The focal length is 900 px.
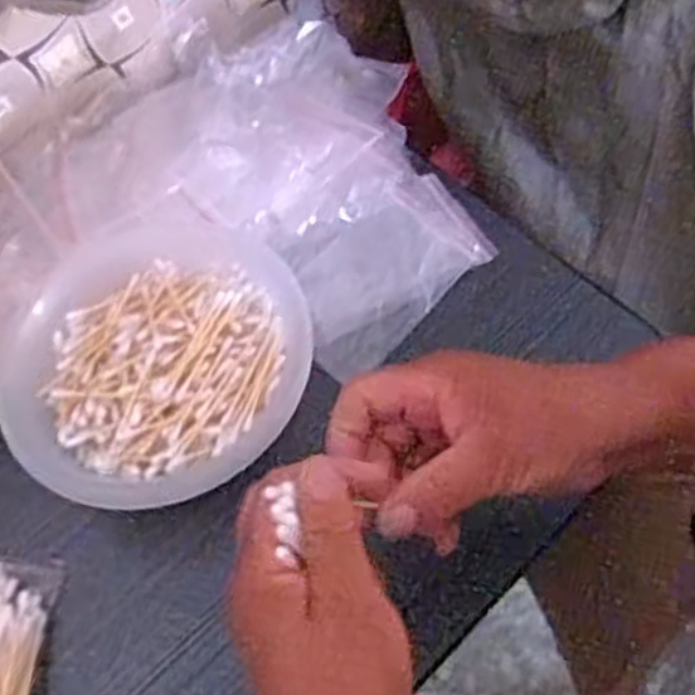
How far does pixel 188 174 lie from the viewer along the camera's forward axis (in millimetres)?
576

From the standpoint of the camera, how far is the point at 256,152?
58.7 cm

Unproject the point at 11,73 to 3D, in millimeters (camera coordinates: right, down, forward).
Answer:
(-216, -178, 578)

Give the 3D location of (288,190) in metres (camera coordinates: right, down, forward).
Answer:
(-0.038, -0.104, 0.589)

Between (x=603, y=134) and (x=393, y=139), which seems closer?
(x=393, y=139)

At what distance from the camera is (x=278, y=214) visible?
584 millimetres

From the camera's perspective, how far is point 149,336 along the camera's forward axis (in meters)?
0.519

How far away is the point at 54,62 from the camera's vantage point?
59.4cm

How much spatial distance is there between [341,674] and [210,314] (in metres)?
0.239

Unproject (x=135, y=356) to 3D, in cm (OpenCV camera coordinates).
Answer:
(-11.7, 0.3, 51.6)

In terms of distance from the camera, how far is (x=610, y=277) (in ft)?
2.616

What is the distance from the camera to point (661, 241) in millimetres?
747

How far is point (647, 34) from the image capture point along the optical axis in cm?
60.1

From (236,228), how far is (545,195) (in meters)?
0.329

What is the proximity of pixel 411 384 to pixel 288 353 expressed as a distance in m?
0.131

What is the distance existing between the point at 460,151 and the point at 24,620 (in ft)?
1.700

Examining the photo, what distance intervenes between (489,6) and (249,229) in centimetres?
26.1

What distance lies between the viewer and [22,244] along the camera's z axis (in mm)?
573

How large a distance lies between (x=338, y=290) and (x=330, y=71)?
175 mm
